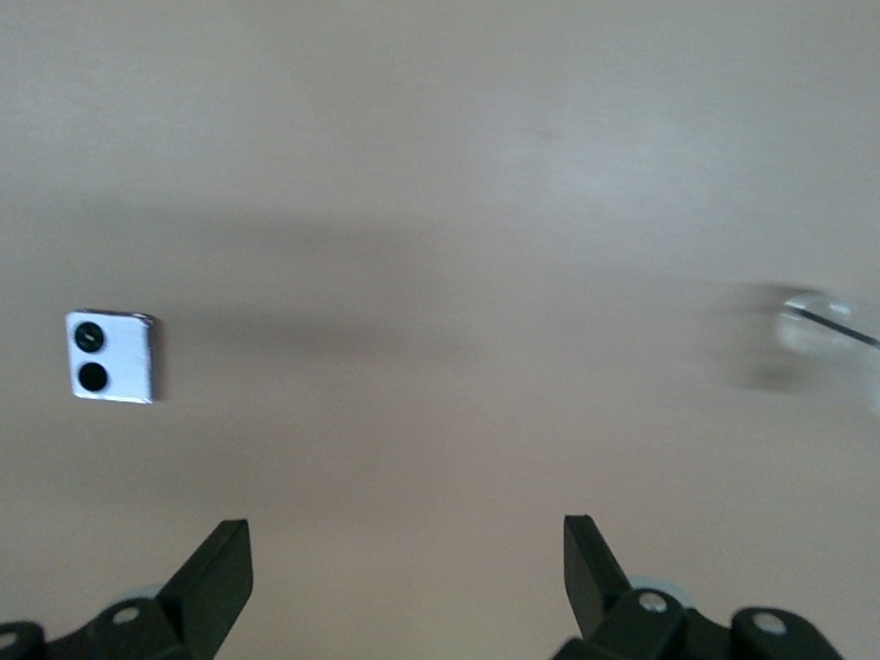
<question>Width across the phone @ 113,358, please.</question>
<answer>about 8.0 centimetres</answer>
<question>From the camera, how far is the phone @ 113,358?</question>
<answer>about 49.8 centimetres</answer>
